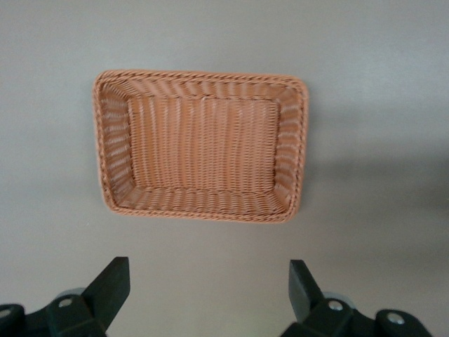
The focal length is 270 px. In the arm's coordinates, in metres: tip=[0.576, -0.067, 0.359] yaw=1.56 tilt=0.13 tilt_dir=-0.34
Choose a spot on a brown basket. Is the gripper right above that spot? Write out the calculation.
Brown basket: pixel (198, 145)
Going straight down, the gripper lands at: (229, 164)
Error right in the picture ≈ -0.055 m
Error up in the picture ≈ 0.036 m
Picture right, in the arm's axes = (cos(yaw), sin(yaw)) = (cos(1.56), sin(1.56)) = (0.011, 1.000)
Picture up, in the arm's axes = (-sin(yaw), cos(yaw)) = (-1.000, 0.011)
Move = error right × picture right + error up × picture up = -0.055 × (0.011, 1.000) + 0.036 × (-1.000, 0.011) = (-0.037, -0.055) m
New position = tip + move = (0.576, -0.067) + (-0.037, -0.055) = (0.539, -0.122) m
Length of the move = √((-0.037)² + (-0.055)²) = 0.066 m
Lined up (within 0.02 m)? 0.066 ≥ 0.02, so no
